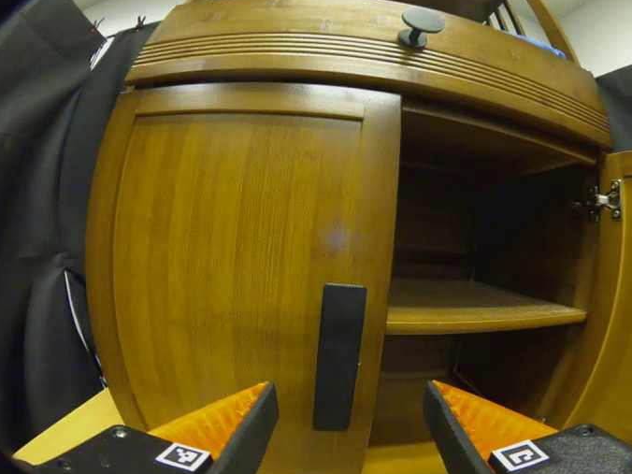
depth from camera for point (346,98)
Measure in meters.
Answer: 0.230 m
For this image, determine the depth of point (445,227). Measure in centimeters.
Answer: 56.2 cm
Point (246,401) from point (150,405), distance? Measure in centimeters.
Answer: 22.1 cm
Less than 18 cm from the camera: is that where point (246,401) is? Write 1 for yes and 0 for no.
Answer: 1
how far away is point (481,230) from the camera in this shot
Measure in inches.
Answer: 21.2 in
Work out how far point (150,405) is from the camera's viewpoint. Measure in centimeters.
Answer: 23.8 cm
